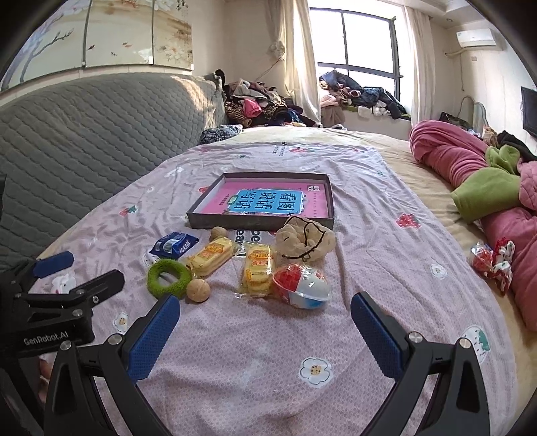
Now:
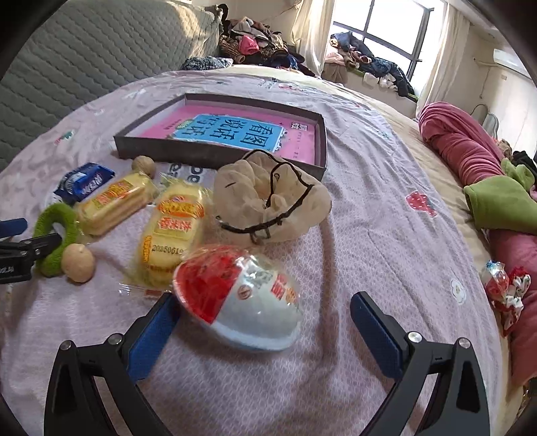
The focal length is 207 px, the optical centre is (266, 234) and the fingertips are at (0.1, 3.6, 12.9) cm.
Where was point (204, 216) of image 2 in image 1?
[273, 258]
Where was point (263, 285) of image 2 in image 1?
[312, 273]
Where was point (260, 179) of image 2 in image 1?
[299, 233]
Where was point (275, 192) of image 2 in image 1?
[307, 238]
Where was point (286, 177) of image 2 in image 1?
[312, 229]
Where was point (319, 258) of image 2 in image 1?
[337, 268]
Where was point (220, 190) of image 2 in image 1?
[280, 242]
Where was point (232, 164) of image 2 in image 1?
[282, 228]
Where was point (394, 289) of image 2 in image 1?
[385, 277]
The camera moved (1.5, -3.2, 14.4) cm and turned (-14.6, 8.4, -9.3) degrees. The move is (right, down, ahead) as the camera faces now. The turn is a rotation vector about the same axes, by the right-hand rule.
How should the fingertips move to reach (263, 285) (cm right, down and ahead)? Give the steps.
Same point in image 1: (312, 273)
Lens distortion: small
Without the rotation = (312, 273) rotated by (14.6, -8.4, 9.3) degrees = (278, 224)
Disparity in y = 224 - 285 = -61 px
Pixels from centre = 224 - 234 = -10 px
Depth = (focal length · move down - pixels from centre · move ahead) / disparity = (207 · (-3.2) - (-10) · 14.4) / (-61) = (-662.4 - (-144)) / (-61) = -518.4 / (-61) = 8.5 cm
Right of the camera = (x - centre x) · depth / focal length = (263 - 266) · 8.5 / 207 = -0.1 cm
Down from the camera = (y - centre y) · depth / focal length = (285 - 234) · 8.5 / 207 = 2.1 cm
Offset = (right, down, depth) - fingertips = (-0.1, 2.1, 8.5) - (0.1, 3.6, 12.9) = (-0.2, -1.5, -4.4) cm
Between the fingers? no
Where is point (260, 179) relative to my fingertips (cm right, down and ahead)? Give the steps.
Same point in image 1: (299, 233)
Lens distortion: small
Without the rotation = (299, 233) rotated by (14.6, -8.4, 9.3) degrees = (273, 183)
Disparity in x = 273 - 260 = 13 px
Pixels from centre = 273 - 266 = 7 px
Depth = (focal length · move right - pixels from centre · move ahead) / disparity = (207 · 1.5 - 7 · 14.4) / 13 = (310.5 - 100.8) / 13 = 209.7 / 13 = 16.1 cm
Right of the camera = (x - centre x) · depth / focal length = (260 - 266) · 16.1 / 207 = -0.5 cm
Down from the camera = (y - centre y) · depth / focal length = (179 - 234) · 16.1 / 207 = -4.3 cm
Offset = (right, down, depth) - fingertips = (-0.5, -4.3, 16.1) - (0.1, 3.6, 12.9) = (-0.6, -7.9, 3.2) cm
Between the fingers? no
